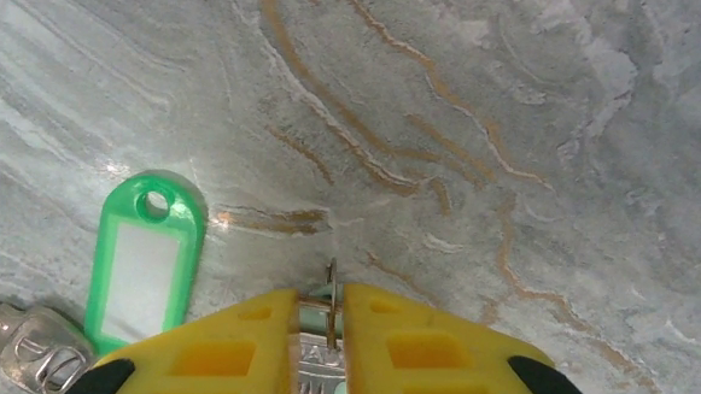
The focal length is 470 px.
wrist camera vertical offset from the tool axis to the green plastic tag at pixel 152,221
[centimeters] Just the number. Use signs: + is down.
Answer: -1.2
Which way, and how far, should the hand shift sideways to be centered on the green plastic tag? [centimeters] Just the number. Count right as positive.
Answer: -3.6
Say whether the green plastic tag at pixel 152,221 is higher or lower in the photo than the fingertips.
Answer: higher
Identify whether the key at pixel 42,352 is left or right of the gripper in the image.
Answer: left
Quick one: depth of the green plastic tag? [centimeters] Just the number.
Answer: 10.0
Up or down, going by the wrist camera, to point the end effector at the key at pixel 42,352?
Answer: down
